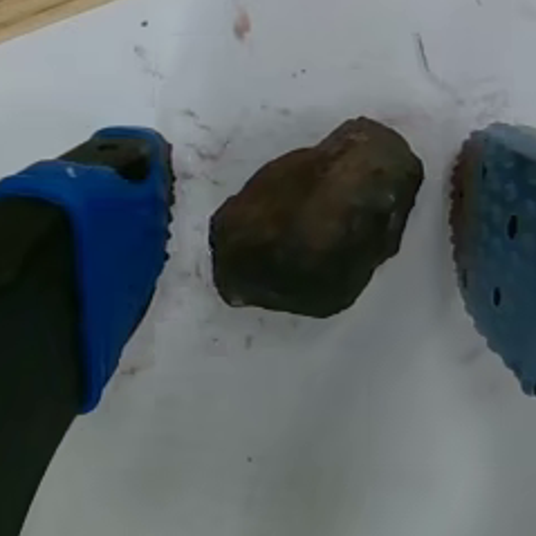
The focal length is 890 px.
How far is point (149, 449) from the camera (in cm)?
13.4
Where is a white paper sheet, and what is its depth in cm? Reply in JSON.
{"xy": [339, 496], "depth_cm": 13.2}
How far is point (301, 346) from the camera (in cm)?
12.7
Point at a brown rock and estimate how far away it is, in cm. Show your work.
Location: (319, 216)
Endpoints: (235, 306), (403, 138)
Size in pixels = √((403 - 235)² + (306 - 138)²) = 238 px
True size ≈ 3.0 cm
Depth = focal length · true size / size in pixels = 890 · 3.0 / 238 = 11.2 cm
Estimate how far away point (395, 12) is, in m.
0.115
